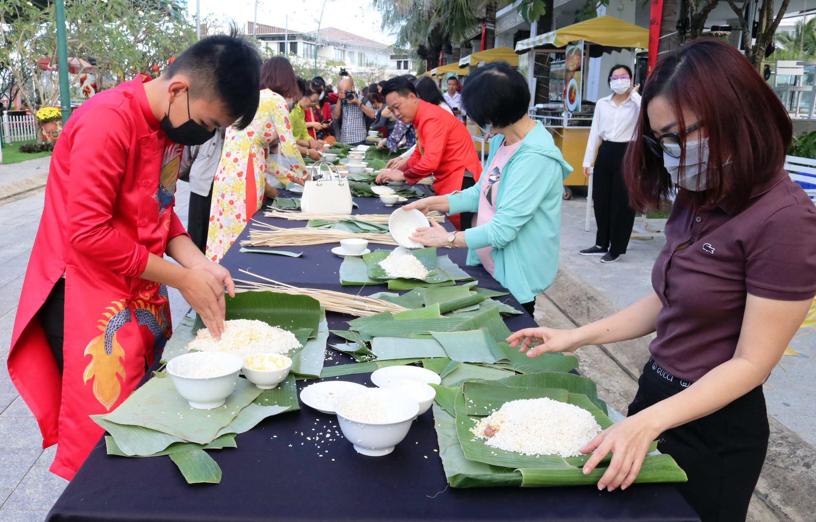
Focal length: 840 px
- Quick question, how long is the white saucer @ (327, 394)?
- Roughly 0.5 ft
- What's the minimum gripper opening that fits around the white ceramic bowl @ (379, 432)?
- Roughly 0.6 ft
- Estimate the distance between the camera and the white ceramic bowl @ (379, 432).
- Roughly 6.0 ft
